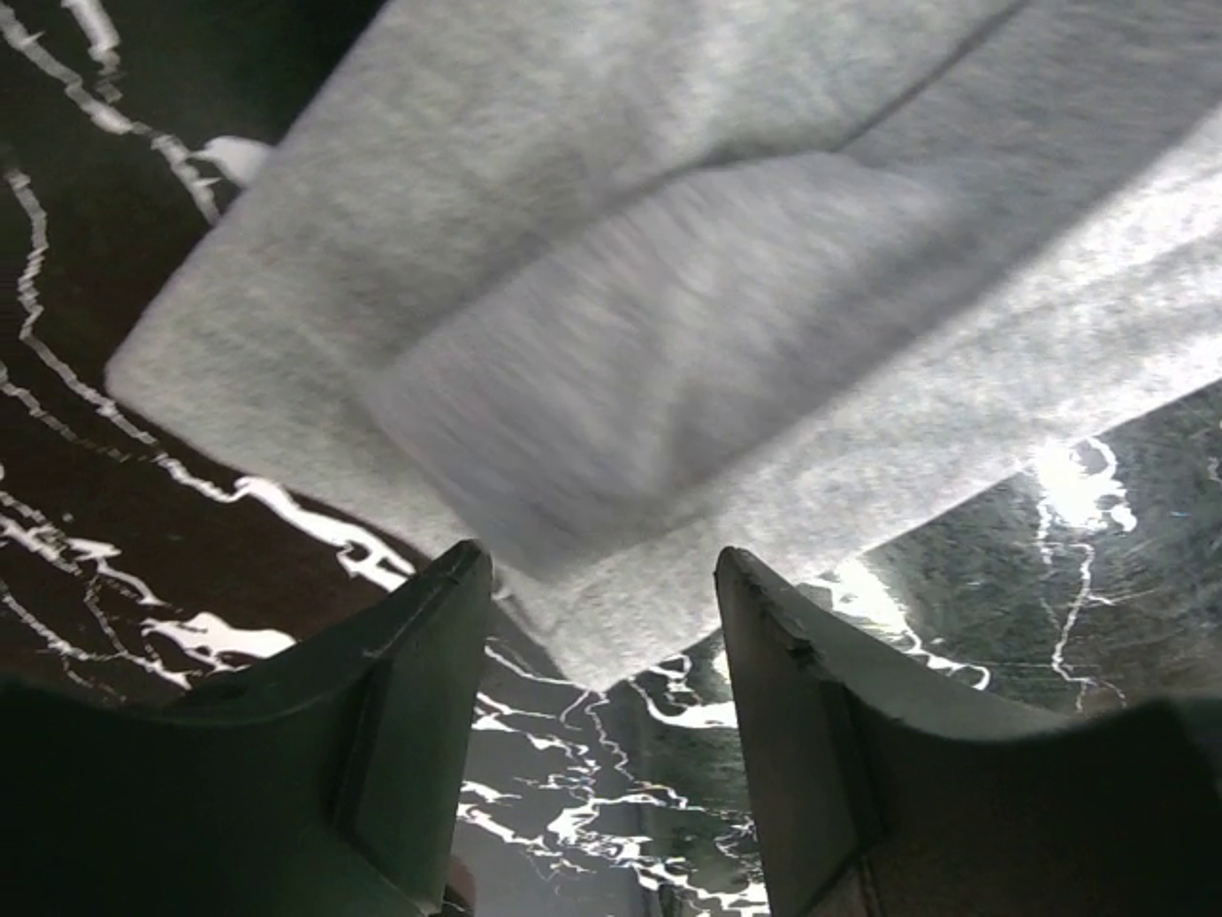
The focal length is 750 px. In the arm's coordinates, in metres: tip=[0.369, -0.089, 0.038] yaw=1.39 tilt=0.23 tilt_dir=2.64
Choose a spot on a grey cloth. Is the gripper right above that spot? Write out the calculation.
Grey cloth: at (936, 266)
Where the gripper would land: (603, 557)
Gap right in the image ≈ 0.050 m
Gap up in the image ≈ 0.062 m
Image right, in the arm's axes = (cos(yaw), sin(yaw)) = (cos(1.39), sin(1.39)) = (0.180, 0.984)
Image up, in the arm's axes = (-sin(yaw), cos(yaw)) = (-0.984, 0.180)
Move = gap right × image right + gap up × image up = 0.050 × (0.180, 0.984) + 0.062 × (-0.984, 0.180) = (-0.052, 0.060) m
New position = tip + move = (0.369, -0.089) + (-0.052, 0.060) = (0.317, -0.029) m
Distance to move = √((-0.052)² + 0.060²) = 0.079 m
Lined up (within 0.02 m)? 0.079 ≥ 0.02, so no
